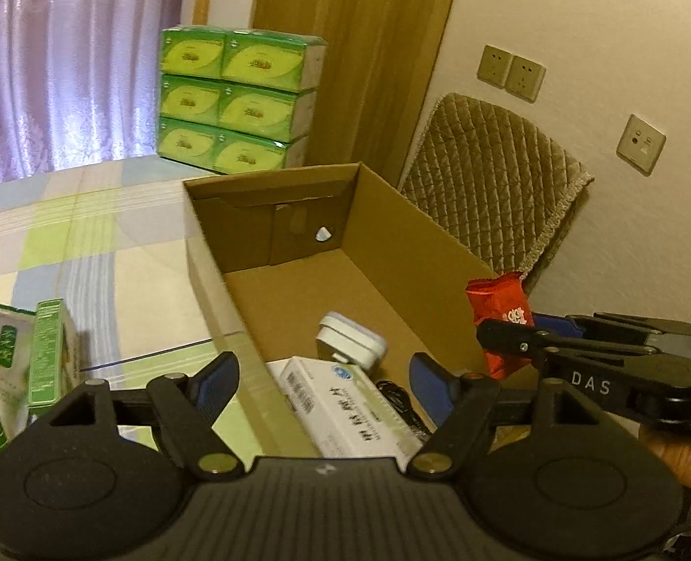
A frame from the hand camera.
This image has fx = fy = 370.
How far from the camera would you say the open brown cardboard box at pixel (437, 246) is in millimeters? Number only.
351
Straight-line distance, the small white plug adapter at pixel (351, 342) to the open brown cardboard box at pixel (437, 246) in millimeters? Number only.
127
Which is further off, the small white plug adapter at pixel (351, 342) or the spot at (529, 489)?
small white plug adapter at pixel (351, 342)
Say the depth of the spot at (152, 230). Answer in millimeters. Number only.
445
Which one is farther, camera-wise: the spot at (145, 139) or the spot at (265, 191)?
spot at (145, 139)
